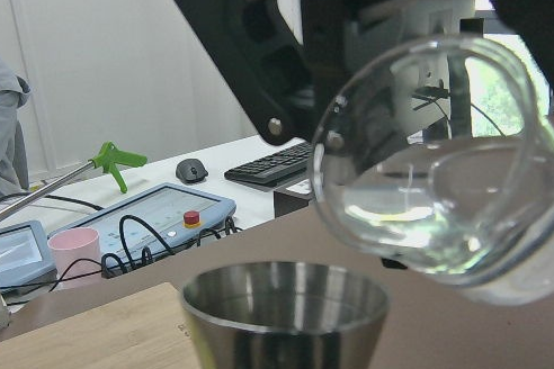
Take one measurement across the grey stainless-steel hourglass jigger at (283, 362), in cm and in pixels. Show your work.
True size ≈ 3.9 cm
Opposite edges: (199, 362), (369, 362)
Size in pixels = 369 - 199 = 170 px
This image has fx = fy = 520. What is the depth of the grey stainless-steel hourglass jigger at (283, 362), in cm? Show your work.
Distance = focal length * true size / size in pixels = 520 * 3.9 / 170 = 11.9 cm
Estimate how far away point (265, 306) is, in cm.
13.6
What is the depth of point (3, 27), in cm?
224.6
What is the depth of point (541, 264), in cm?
14.5
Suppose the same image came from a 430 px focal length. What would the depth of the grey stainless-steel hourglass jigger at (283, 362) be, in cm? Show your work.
Distance = focal length * true size / size in pixels = 430 * 3.9 / 170 = 9.9 cm
